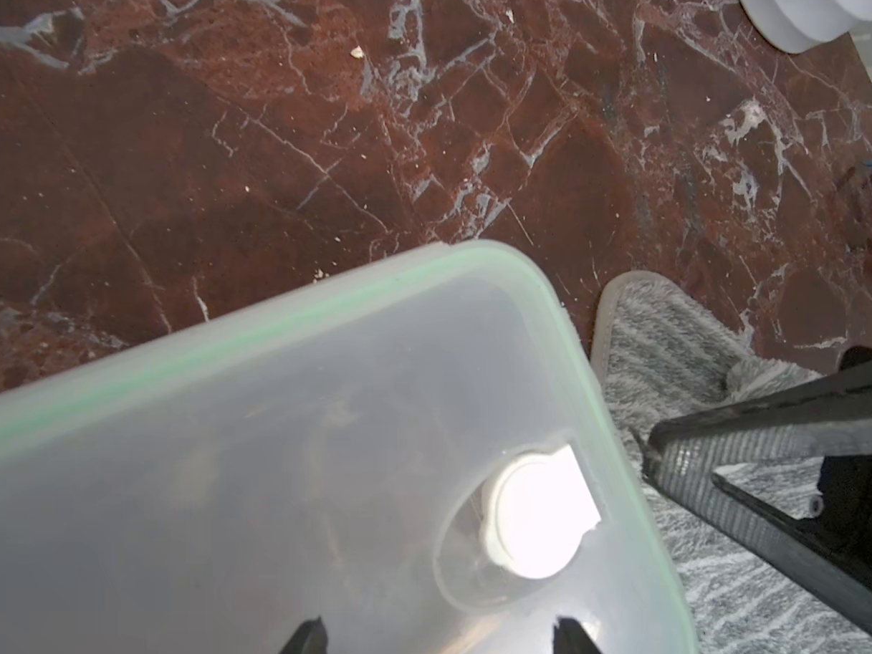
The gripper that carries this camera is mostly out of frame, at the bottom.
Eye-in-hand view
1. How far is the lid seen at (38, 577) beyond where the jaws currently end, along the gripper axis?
~0.038 meters
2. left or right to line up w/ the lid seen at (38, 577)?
left
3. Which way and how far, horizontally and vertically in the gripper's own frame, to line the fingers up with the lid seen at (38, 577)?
0.117 meters to the left and 0.025 meters down
